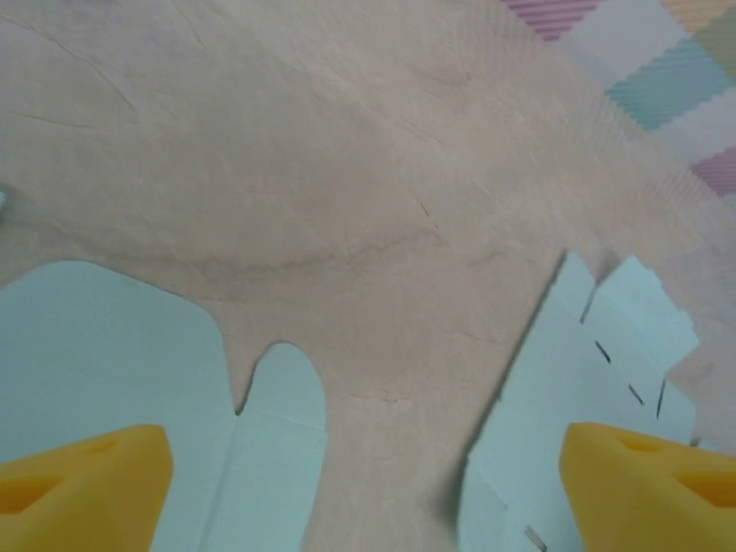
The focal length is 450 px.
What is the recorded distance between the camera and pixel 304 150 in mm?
238

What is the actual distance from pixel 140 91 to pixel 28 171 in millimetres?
60

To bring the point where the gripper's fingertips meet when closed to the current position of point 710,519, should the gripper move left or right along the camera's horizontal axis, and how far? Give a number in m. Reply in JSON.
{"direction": "right", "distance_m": 0.044}

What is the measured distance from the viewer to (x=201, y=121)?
0.21m

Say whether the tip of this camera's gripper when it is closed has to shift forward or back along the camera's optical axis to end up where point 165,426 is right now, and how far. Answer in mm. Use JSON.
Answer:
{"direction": "forward", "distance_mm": 74}

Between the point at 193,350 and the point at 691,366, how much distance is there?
0.42 m

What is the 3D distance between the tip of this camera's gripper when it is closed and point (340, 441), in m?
0.12

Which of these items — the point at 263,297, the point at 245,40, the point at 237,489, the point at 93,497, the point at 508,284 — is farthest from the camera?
the point at 508,284

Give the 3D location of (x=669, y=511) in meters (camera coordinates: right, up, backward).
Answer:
(0.043, -0.033, -0.063)

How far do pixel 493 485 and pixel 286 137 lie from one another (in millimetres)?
215

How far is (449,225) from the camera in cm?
28.1

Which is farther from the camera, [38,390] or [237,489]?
[237,489]

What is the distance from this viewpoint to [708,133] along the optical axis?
0.50m

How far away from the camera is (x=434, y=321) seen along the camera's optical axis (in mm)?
252

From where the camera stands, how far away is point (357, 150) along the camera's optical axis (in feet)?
0.85

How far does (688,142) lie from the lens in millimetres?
518

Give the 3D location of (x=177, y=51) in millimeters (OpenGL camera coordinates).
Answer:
(-88, 109, -215)

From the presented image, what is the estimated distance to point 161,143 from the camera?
0.20 m

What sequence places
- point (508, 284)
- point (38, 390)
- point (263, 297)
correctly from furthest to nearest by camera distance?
point (508, 284) → point (263, 297) → point (38, 390)

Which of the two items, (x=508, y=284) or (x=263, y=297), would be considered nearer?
(x=263, y=297)

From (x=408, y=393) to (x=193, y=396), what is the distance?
4.14 inches

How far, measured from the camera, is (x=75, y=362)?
0.518 feet

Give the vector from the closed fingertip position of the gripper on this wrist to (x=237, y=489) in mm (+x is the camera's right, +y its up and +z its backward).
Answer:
(-49, -47, -81)

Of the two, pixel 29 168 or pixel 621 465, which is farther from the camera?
pixel 29 168

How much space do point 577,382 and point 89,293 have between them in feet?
0.95

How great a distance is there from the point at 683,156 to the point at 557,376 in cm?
41.2

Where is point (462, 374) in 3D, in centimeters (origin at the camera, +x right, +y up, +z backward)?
(5.7, -5.4, -25.2)
